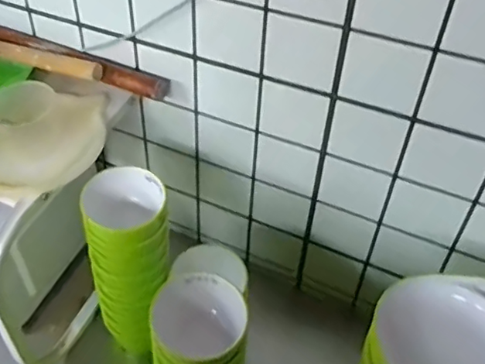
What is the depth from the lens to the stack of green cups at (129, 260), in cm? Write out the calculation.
Edge pixels: (120, 167), (135, 355)
Physical size parallel to the image plane ≈ 27.4 cm
Size in pixels = √((135 − 120)² + (355 − 167)²) = 189 px
Focal length ≈ 550 px
Depth = focal length × physical size ÷ size in pixels = 550 × 27.4 ÷ 189 = 79.7 cm
